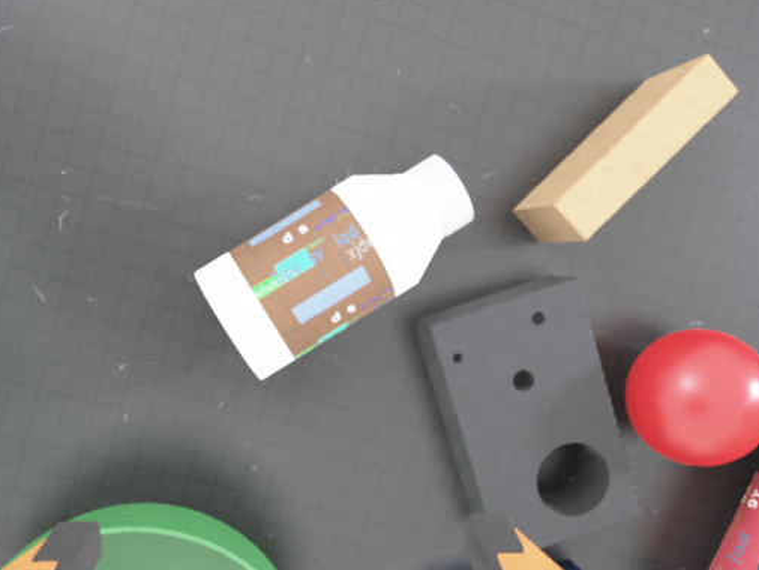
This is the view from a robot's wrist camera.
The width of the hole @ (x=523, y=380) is 0.4 inches.
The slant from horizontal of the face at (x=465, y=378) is 0 degrees.
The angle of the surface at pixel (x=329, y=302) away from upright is 65 degrees.
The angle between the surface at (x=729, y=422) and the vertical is 78 degrees.
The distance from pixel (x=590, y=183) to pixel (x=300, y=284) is 4.6 inches.
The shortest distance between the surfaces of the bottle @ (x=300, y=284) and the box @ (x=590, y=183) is 1.0 inches.
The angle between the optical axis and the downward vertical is 11 degrees.
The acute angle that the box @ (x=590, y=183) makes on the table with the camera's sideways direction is 44 degrees.
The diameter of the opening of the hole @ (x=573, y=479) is 1.2 inches.
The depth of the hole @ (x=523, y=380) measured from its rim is 0.3 inches.
